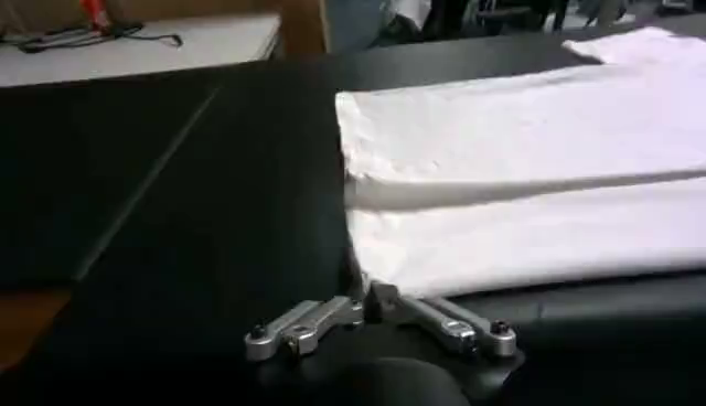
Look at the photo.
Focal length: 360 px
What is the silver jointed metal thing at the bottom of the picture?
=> It looks like a robotic gripper with metal linkages.
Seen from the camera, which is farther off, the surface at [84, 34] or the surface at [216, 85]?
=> That would be the surface at [84, 34].
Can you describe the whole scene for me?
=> A piece of white fabric lies on a black surface, with a silver metal gripper at its near edge. Behind it, at the upper left, a white surface holds a dark cable and something red. The background at the top is cluttered and blurry.
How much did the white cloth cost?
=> I can't tell what the white cloth cost from a photo.
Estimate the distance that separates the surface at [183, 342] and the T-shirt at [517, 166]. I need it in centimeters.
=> Estimated: 28.1 cm.
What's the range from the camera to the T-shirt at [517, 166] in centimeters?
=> I'd say 30.1 cm.
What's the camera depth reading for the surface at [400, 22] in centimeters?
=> Looks like 357.0 cm.
